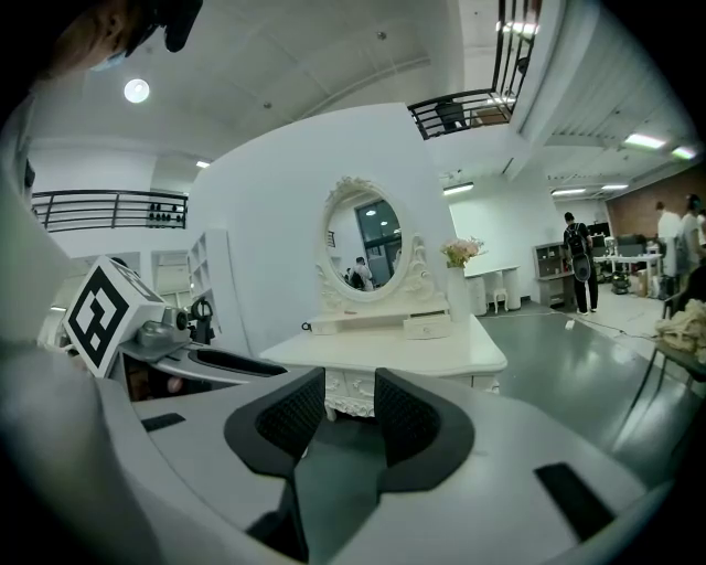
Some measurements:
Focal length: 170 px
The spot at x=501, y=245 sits 2.368 m from the camera.
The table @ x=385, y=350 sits 0.576 m from the camera.
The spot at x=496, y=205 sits 2.303 m from the camera.
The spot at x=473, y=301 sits 2.657 m from the camera.
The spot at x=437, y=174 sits 0.678 m from the camera.
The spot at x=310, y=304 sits 1.130 m from the camera.
